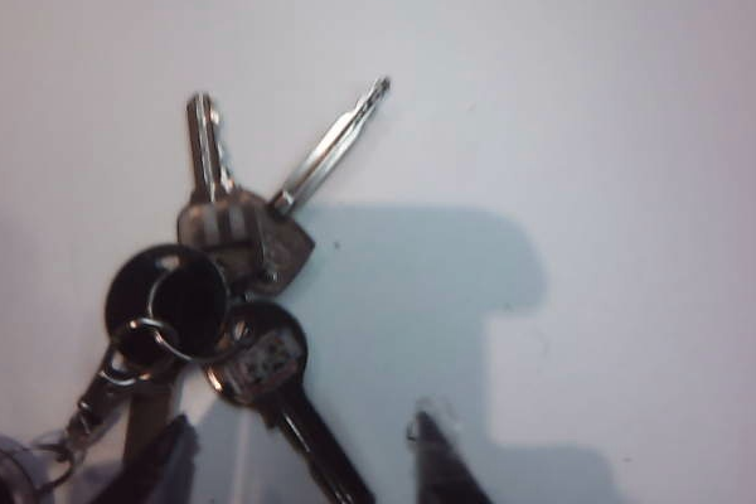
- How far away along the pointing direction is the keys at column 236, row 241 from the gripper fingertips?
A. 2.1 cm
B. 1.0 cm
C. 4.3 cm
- C. 4.3 cm
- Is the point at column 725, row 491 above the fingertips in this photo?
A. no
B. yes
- A. no
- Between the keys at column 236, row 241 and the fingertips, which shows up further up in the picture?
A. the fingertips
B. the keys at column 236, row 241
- B. the keys at column 236, row 241
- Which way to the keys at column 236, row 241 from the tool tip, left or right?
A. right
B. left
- B. left
